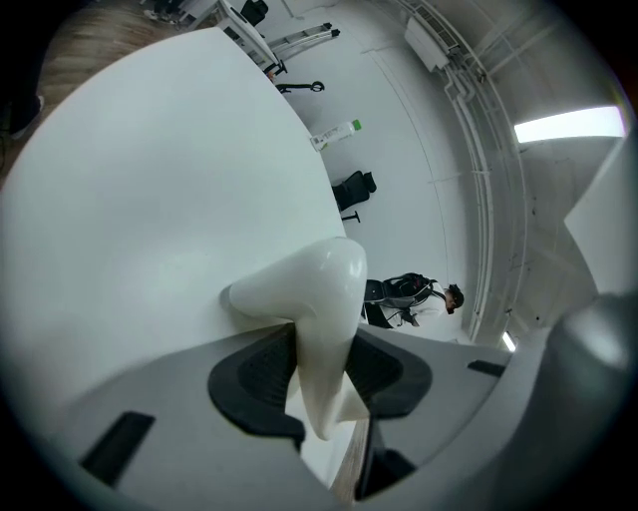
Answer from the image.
Operator: Along the viewing direction, how far away is the spot at (400, 273)? Tell me briefly.
Robot: Close to 9.1 feet.
Operator: Give the depth of the spot at (452, 209) relative to the camera. Tell me briefly.
Robot: 6.8 feet from the camera.
Operator: What's the depth of the spot at (391, 201) in this frame? Tell me briefly.
Robot: Maybe 7.5 feet.
Operator: Along the viewing direction, how far away is the spot at (350, 204)? Answer in a sentence.
Robot: It's roughly 7.6 feet from the lens.
Operator: Compare the depth of the spot at (368, 199) and the spot at (322, 218); which is closer to the camera? Answer in a sentence.
Robot: The spot at (322, 218) is in front.
Operator: Is the spot at (438, 233) more than 3 feet from where the picture was taken?
Robot: Yes
Operator: I want to know how far the spot at (350, 204) is from the spot at (452, 209). Tell me briefly.
Robot: 6.0 feet
